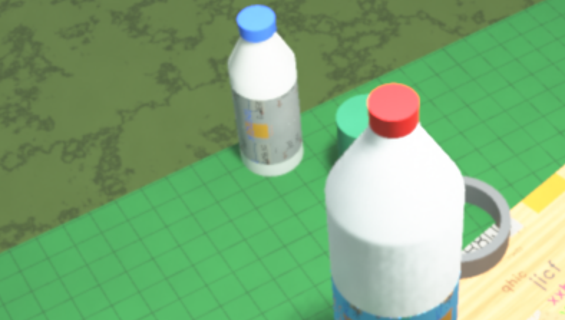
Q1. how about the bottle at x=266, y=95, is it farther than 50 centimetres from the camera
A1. yes

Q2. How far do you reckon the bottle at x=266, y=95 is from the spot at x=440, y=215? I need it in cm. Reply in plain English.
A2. Just about 31.2 centimetres.

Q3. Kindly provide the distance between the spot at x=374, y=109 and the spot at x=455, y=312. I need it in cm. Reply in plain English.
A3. Straight line: 19.6 centimetres.

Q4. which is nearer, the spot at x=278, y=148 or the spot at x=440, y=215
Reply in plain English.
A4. The spot at x=440, y=215, it seems.

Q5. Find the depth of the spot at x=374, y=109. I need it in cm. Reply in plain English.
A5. That's 72.9 centimetres.

